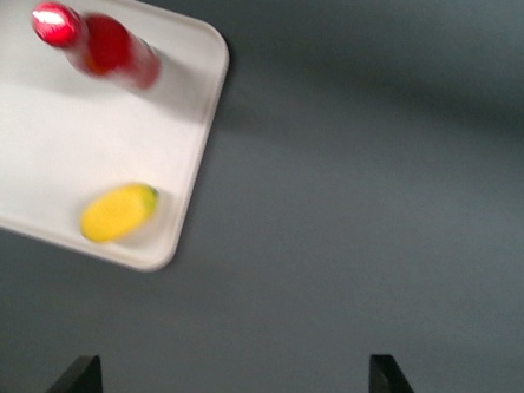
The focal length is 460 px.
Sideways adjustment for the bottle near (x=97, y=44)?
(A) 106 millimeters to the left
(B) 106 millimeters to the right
A
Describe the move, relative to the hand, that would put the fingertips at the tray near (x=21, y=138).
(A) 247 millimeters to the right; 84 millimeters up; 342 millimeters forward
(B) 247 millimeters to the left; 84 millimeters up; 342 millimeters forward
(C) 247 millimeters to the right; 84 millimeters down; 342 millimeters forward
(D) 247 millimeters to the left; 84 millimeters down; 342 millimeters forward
B
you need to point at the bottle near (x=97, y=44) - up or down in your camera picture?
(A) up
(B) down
A
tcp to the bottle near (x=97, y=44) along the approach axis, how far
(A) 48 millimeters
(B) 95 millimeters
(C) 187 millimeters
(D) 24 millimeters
C
